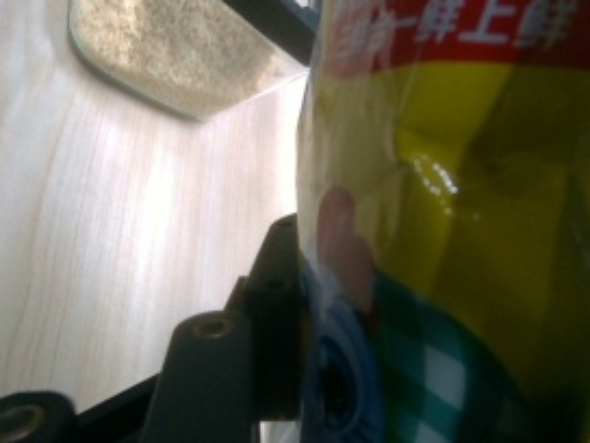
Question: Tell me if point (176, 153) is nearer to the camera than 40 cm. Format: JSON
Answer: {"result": true}

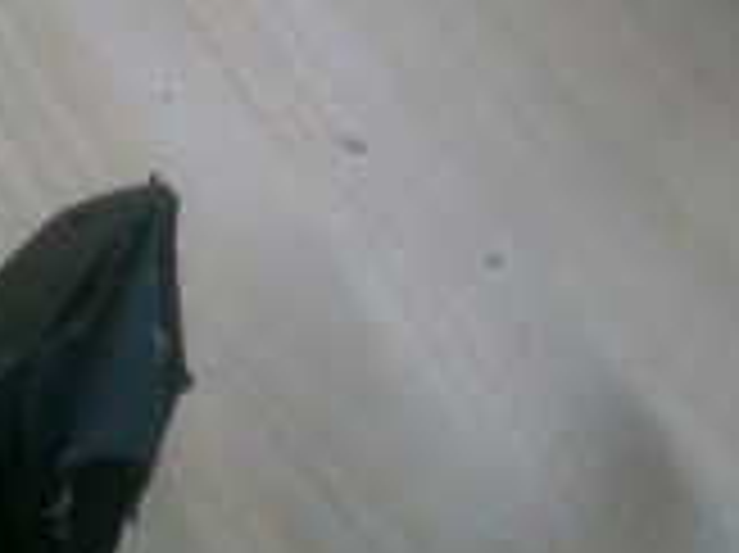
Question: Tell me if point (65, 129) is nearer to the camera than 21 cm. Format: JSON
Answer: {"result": true}

